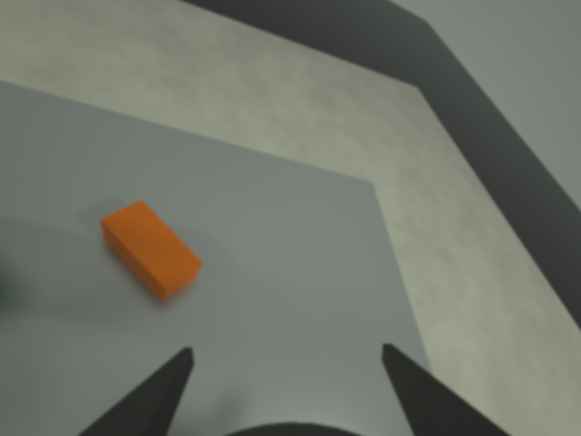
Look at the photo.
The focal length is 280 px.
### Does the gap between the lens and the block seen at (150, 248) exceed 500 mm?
no

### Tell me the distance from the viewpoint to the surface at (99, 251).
211 mm

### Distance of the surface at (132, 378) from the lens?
175 mm

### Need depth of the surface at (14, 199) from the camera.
206 mm

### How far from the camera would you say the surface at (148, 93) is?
325 mm

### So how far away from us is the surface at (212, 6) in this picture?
2043 mm

